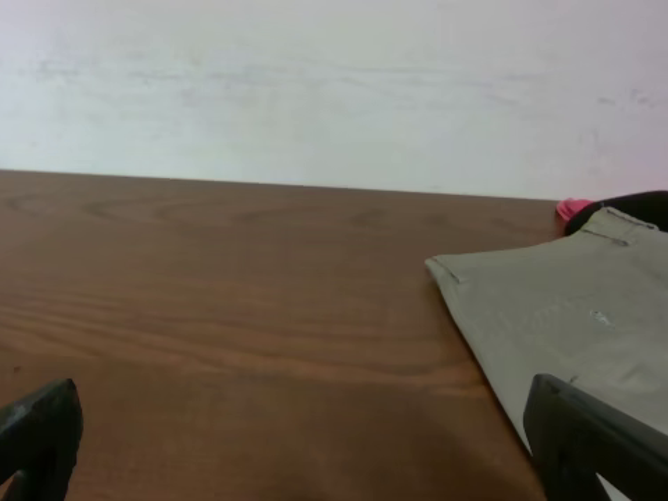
### From the tips of the fingers, how far is it to the khaki shorts at pixel <610, 320>?
~13.3 inches.

